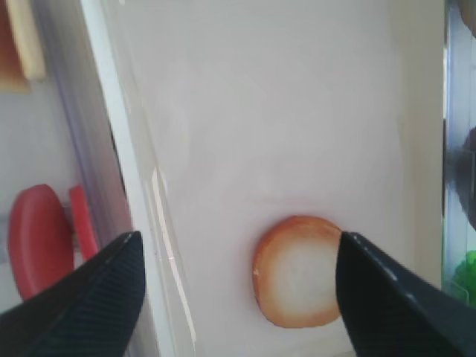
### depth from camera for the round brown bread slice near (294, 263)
about 12.4 inches

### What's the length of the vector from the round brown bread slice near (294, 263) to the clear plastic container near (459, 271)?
about 6.3 inches

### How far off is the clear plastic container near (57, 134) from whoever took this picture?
about 10.1 inches

